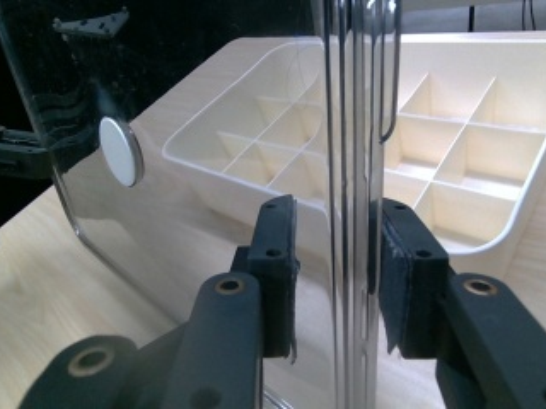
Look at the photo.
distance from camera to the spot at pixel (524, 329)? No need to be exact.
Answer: 6cm
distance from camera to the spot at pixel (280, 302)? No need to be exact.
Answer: 8cm
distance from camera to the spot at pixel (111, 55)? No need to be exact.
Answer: 18cm
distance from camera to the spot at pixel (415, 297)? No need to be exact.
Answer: 7cm
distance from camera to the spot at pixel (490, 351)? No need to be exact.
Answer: 5cm
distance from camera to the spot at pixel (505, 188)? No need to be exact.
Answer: 27cm
